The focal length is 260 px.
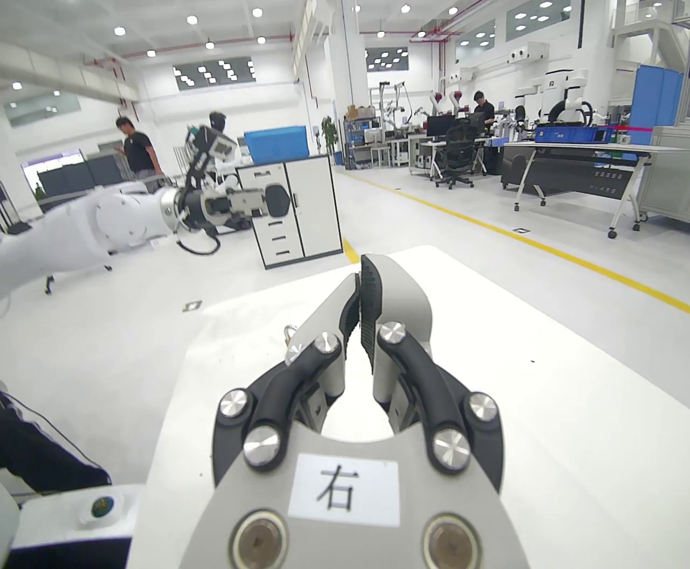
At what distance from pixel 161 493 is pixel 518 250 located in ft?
8.041

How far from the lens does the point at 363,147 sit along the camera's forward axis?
6.340 metres

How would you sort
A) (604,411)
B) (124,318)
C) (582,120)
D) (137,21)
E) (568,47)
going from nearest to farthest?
(604,411)
(124,318)
(582,120)
(137,21)
(568,47)

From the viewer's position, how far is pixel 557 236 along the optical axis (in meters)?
2.138

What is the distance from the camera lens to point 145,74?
555.1 cm

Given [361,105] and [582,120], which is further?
[361,105]

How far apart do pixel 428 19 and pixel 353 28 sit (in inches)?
92.42

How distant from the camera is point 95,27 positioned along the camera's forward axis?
11.966ft

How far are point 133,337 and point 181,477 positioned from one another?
7.046 feet

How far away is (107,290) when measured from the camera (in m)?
2.801

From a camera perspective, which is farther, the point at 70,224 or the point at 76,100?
the point at 76,100

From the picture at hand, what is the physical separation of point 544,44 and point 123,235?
24.707 ft

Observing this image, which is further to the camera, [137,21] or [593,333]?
[137,21]

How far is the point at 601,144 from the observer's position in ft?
6.549

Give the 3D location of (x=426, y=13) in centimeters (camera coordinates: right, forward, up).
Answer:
(188.9, 553.6, 597.4)

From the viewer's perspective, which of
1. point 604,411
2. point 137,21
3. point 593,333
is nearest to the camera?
point 604,411

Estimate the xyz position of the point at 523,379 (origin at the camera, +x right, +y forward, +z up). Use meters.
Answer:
(0.221, 0.308, -0.134)

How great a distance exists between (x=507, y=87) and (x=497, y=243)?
5.655 meters

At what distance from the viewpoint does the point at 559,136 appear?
235.1 centimetres

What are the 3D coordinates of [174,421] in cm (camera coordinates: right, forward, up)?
(-24.0, 34.4, -21.1)

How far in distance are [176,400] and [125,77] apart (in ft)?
27.895

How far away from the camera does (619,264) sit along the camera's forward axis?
1.634 meters

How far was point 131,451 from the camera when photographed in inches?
40.68
